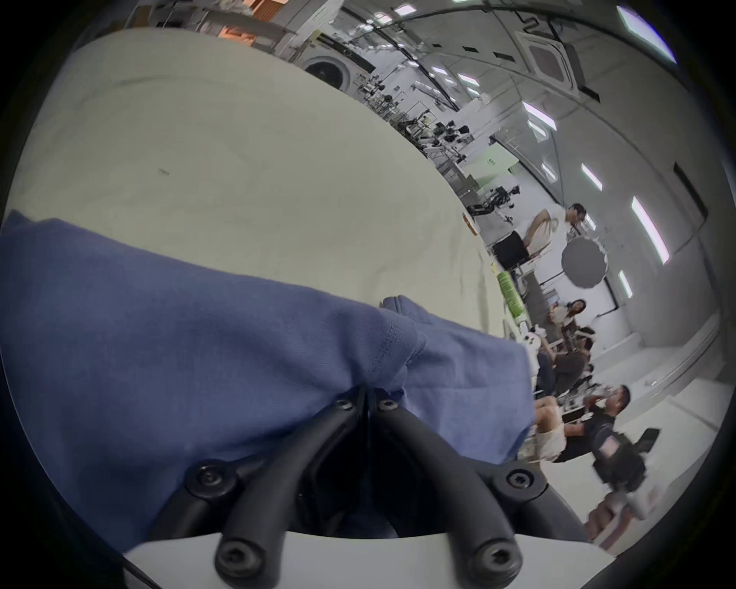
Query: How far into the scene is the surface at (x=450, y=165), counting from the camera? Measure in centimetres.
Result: Approx. 447.3 cm
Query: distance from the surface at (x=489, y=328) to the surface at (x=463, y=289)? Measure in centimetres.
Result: Approx. 9.0 cm
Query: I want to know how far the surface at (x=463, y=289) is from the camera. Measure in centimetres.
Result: Approx. 32.0 cm
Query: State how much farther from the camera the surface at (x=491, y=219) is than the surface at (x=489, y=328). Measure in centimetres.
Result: Approx. 386.7 cm
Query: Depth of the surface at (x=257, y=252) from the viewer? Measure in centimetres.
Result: Approx. 8.2 cm
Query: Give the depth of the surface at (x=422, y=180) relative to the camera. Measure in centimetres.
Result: Approx. 53.5 cm
